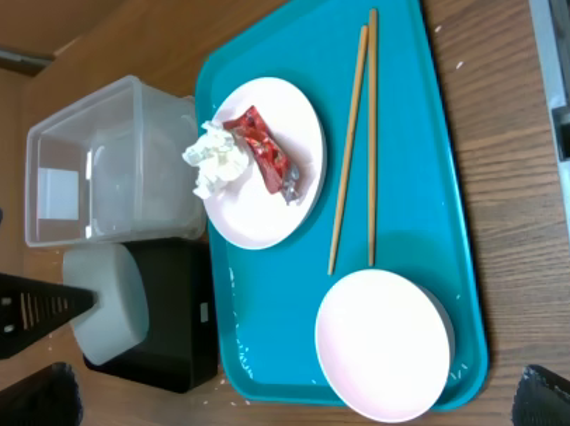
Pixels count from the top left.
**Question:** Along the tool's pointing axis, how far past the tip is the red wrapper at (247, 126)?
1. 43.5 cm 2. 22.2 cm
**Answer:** 1

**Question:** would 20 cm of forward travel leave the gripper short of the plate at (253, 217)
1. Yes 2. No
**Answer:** 1

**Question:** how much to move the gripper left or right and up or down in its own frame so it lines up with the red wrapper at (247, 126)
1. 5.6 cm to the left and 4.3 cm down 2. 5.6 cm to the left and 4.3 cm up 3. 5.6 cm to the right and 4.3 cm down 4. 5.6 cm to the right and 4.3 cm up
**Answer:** 1

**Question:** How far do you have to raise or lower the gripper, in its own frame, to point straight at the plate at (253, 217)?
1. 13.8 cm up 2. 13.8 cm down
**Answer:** 2

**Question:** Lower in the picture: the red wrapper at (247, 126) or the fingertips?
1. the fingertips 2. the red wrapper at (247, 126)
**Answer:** 1

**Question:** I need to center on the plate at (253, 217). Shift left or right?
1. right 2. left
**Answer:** 2

